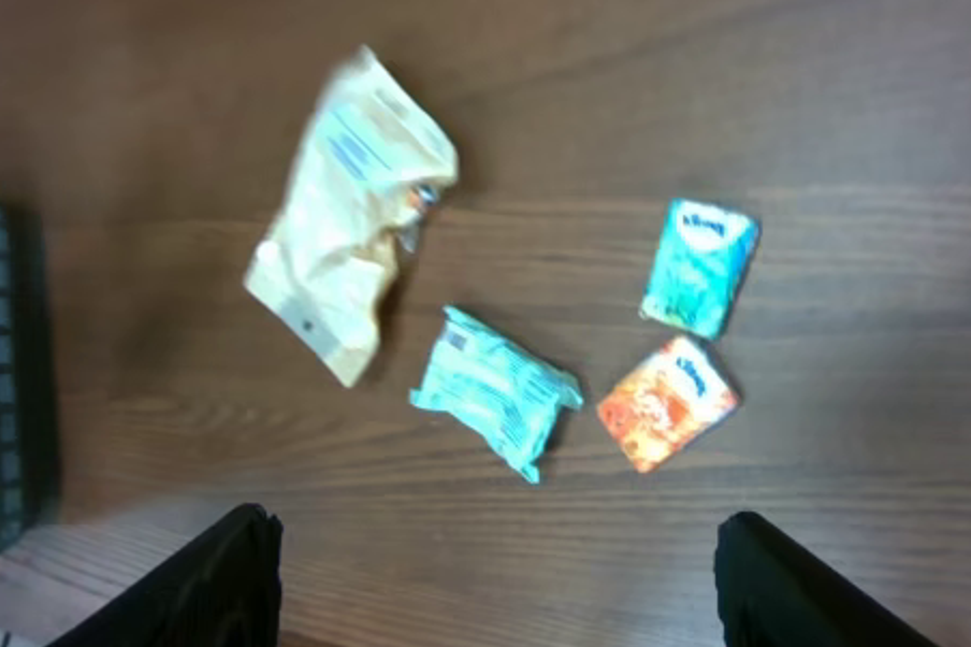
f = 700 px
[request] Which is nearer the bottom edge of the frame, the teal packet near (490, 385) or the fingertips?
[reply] the fingertips
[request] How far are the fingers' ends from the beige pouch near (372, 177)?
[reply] about 402 mm
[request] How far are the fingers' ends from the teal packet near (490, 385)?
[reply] about 379 mm
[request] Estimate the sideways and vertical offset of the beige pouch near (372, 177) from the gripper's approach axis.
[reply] left by 99 mm, down by 55 mm
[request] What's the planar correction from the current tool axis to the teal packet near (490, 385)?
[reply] left by 19 mm, down by 184 mm
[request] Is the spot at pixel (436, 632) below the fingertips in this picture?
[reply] yes
